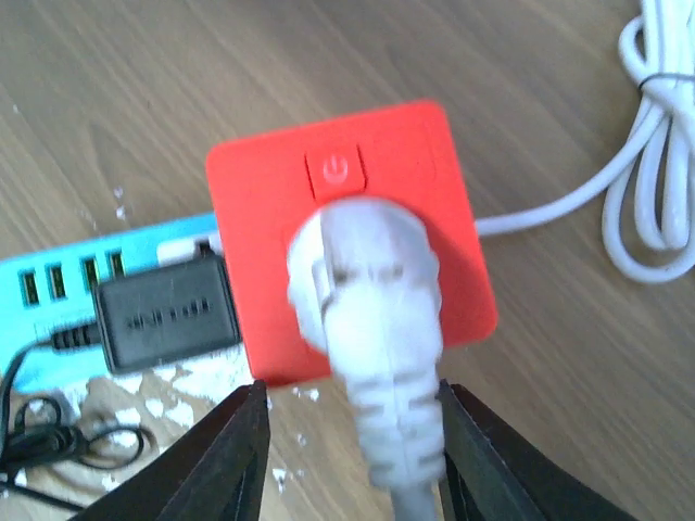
Question: Okay, how far behind the spot at pixel <415, 199> does the spot at pixel <345, 62> sit in centimetres? Format: JSON
Answer: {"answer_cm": 11.8}

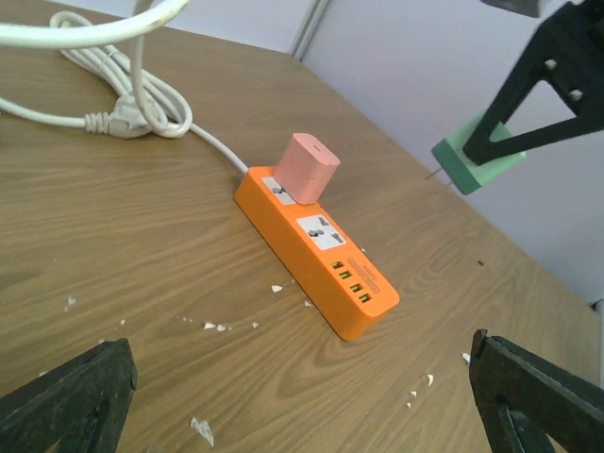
Question: Okay, how far behind the spot at pixel <87, 315> does the spot at pixel <550, 302> sit in centimetres? Format: JSON
Answer: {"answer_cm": 28.8}

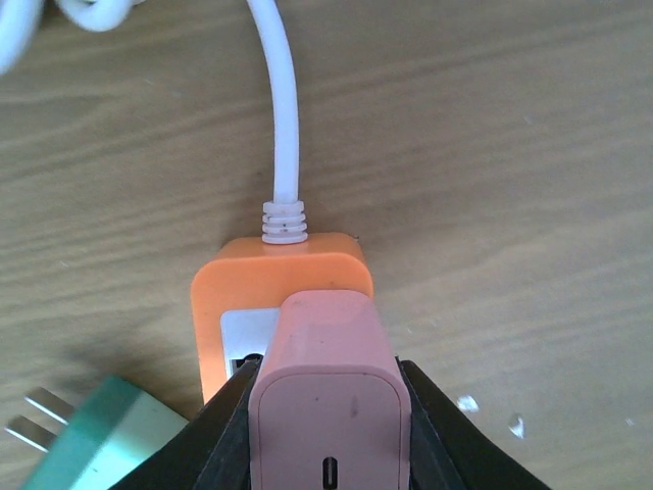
Question: Okay, how far behind the spot at pixel <620, 28> does the spot at pixel <567, 459> sit in centimetres? Format: JSON
Answer: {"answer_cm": 3.0}

